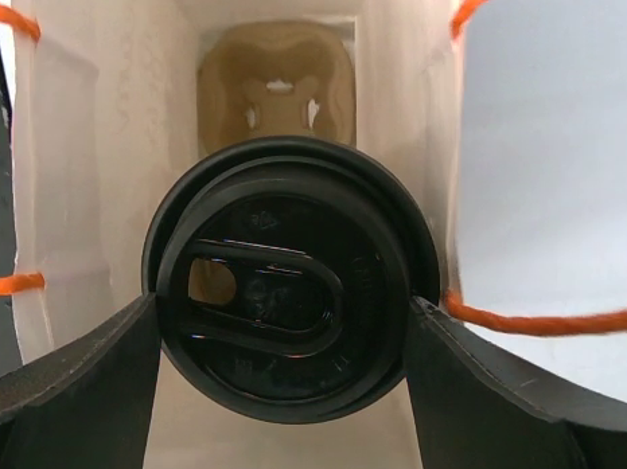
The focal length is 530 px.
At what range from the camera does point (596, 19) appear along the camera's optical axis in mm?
391

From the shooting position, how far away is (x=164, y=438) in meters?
0.187

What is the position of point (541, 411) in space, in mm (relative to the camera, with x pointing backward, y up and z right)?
(-70, -24, 30)

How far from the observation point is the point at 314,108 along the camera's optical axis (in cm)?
38.8

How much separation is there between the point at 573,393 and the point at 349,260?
2.83 inches

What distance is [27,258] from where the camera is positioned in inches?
6.19

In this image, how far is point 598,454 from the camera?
5.4cm

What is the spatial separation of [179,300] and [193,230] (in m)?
0.020

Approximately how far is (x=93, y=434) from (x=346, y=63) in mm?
326

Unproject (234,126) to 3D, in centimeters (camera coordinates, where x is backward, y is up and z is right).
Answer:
(-38.3, 7.8, -5.8)

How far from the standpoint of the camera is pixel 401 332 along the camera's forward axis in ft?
0.485

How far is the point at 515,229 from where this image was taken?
0.407 metres

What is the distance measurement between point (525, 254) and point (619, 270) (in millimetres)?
71

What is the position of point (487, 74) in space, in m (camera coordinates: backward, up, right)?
(-0.397, 0.119, 0.129)

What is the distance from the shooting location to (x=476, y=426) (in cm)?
8.8

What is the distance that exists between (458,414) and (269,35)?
31.9 centimetres

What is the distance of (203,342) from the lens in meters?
0.149

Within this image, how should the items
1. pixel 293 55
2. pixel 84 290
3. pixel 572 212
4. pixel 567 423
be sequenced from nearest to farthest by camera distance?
pixel 567 423 → pixel 84 290 → pixel 293 55 → pixel 572 212

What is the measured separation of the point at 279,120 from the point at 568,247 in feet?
0.785

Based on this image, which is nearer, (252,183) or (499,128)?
(252,183)

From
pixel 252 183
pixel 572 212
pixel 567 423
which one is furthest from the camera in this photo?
pixel 572 212

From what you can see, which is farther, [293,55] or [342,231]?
[293,55]

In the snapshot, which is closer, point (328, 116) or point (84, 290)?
point (84, 290)
